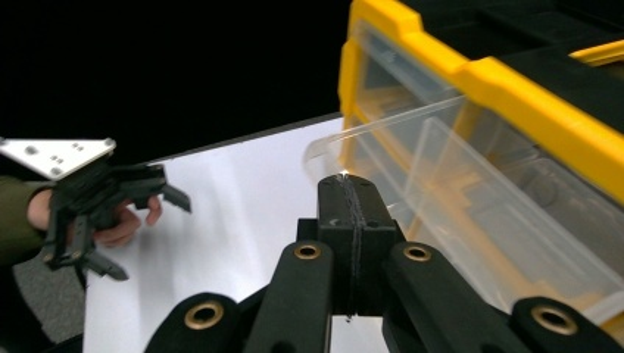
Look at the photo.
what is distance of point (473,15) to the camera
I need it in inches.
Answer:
It's about 9.4 in away.
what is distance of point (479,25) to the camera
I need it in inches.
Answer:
It's about 9.2 in away.
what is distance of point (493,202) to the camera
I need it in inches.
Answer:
It's about 6.2 in away.
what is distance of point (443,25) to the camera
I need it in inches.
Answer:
It's about 9.2 in away.
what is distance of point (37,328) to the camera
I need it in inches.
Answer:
It's about 21.7 in away.
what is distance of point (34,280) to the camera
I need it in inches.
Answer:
It's about 42.4 in away.
